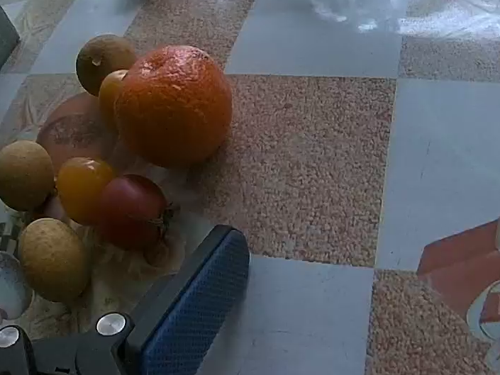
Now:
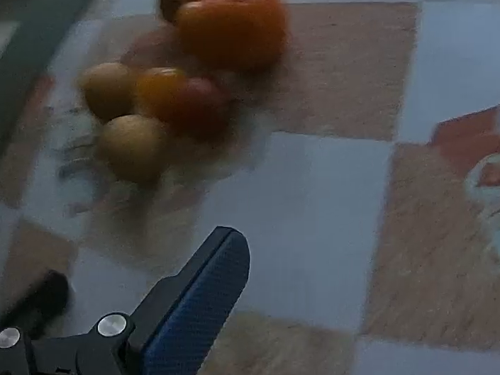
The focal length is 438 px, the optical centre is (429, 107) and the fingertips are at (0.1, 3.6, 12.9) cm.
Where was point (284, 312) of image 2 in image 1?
out of view
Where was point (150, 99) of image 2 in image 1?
[72, 197]
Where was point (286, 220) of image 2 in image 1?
[250, 363]
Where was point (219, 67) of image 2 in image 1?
[151, 161]
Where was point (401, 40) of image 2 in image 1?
[375, 129]
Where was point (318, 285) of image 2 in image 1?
out of view
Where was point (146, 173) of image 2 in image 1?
[71, 291]
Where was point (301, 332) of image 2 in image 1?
out of view
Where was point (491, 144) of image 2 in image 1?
[495, 268]
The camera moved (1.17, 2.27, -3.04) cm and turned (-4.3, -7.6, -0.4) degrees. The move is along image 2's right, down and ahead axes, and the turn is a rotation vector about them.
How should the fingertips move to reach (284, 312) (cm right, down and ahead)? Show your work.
In image 1: out of view, so can't triangulate
Estimated depth ≈ 11.8 cm
Right of the camera ≈ -4.4 cm
Down from the camera ≈ 6.3 cm
Offset = (right, down, depth) − fingertips = (-4.4, 6.3, 11.8) − (0.1, 3.6, 12.9) = (-4.5, 2.7, -1.1) cm
Between the fingers? no
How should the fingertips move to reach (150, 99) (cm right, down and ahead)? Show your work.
In image 1: (72, 197)
Lens distortion: too large to triangulate
Estimated depth ≈ 14.7 cm
Right of the camera ≈ -11.0 cm
Down from the camera ≈ -0.3 cm
Offset = (right, down, depth) − fingertips = (-11.0, -0.3, 14.7) − (0.1, 3.6, 12.9) = (-11.1, -3.9, 1.8) cm
Between the fingers? no
